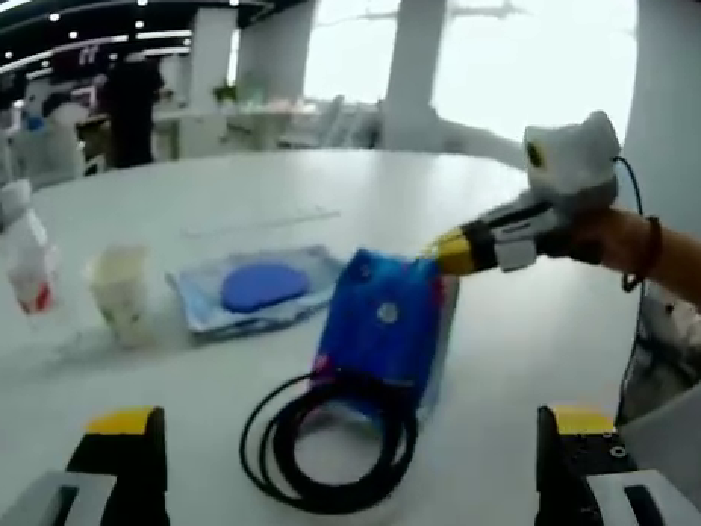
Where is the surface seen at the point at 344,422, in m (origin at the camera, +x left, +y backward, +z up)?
(0.005, -0.230, -0.124)

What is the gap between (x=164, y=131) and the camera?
2.66m

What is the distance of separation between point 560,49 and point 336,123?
1.86 meters

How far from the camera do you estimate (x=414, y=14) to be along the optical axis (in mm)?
2425

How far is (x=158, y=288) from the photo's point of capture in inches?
13.38

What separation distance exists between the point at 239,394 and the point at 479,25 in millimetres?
3019

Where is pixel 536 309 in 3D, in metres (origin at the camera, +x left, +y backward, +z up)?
(-0.269, -0.407, -0.065)

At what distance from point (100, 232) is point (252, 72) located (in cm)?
595.5

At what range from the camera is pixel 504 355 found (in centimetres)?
31.7

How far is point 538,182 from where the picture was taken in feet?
0.74

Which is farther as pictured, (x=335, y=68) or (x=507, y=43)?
(x=335, y=68)

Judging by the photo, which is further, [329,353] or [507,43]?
[507,43]

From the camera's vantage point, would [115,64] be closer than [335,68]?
Yes

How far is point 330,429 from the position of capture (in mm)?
223

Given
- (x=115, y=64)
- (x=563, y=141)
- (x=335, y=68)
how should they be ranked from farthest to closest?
(x=335, y=68), (x=115, y=64), (x=563, y=141)

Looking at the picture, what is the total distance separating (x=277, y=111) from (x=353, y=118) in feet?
3.68

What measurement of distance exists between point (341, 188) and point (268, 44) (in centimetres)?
539.2

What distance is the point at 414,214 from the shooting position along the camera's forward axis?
0.67m

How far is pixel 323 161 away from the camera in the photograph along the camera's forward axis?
1.01 metres

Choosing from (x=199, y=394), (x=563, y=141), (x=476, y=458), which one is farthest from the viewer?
(x=199, y=394)

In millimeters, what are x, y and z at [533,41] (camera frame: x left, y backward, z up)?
(-1393, -1724, 1702)

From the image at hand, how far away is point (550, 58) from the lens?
66.06 inches

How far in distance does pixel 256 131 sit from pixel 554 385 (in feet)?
11.95
